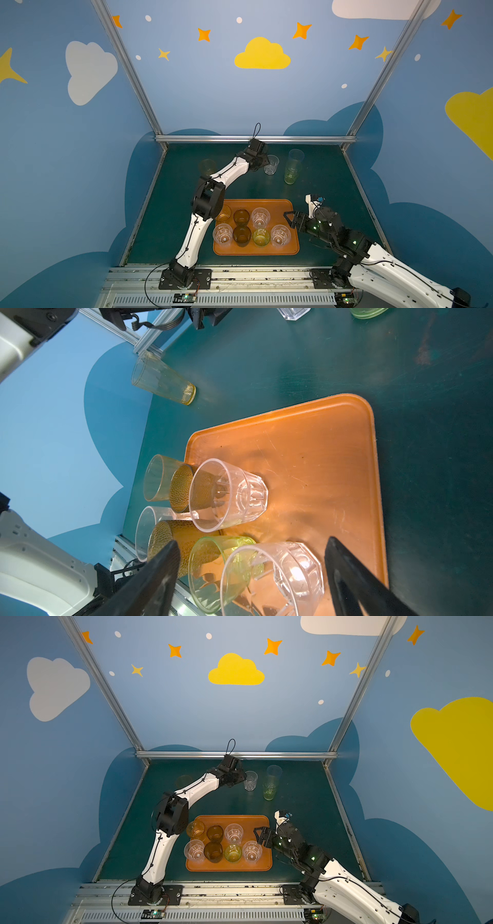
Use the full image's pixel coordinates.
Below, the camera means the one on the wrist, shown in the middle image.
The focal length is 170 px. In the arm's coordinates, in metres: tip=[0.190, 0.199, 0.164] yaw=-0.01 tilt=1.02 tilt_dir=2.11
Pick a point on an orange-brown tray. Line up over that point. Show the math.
Orange-brown tray: at (320, 467)
Going straight down, the gripper lands at: (329, 530)
Error right in the image: about -0.001 m
Error up in the image: about 0.071 m
Image right, in the arm's axes = (cos(yaw), sin(yaw)) = (cos(-0.01), sin(-0.01)) = (1.000, -0.010)
Image up, in the arm's axes = (-sin(yaw), cos(yaw)) = (0.010, 1.000)
Move = error right * image right + error up * image up = -0.001 * (1.000, -0.010) + 0.071 * (0.010, 1.000) = (0.000, 0.071) m
Goal = tip + move = (0.190, 0.199) + (0.000, 0.071) = (0.190, 0.270) m
Length of the move = sqrt(0.000^2 + 0.071^2) = 0.071 m
Lined up before moving (within 0.02 m)? 0.071 >= 0.02, so no
